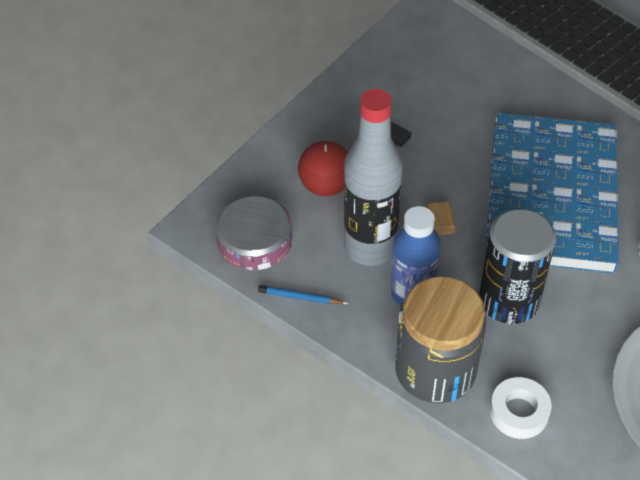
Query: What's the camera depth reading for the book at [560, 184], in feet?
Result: Roughly 4.2 ft from the viewpoint.
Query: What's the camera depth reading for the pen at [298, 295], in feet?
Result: Roughly 3.9 ft from the viewpoint.
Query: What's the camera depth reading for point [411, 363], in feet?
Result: Roughly 3.6 ft from the viewpoint.
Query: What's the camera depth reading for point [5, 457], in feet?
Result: Roughly 6.1 ft from the viewpoint.
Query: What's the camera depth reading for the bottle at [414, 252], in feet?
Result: Roughly 3.7 ft from the viewpoint.
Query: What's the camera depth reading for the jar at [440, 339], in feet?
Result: Roughly 3.4 ft from the viewpoint.
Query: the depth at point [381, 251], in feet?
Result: I'd estimate 4.0 ft.
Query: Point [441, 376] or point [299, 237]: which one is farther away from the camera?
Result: The farther one is point [299, 237].
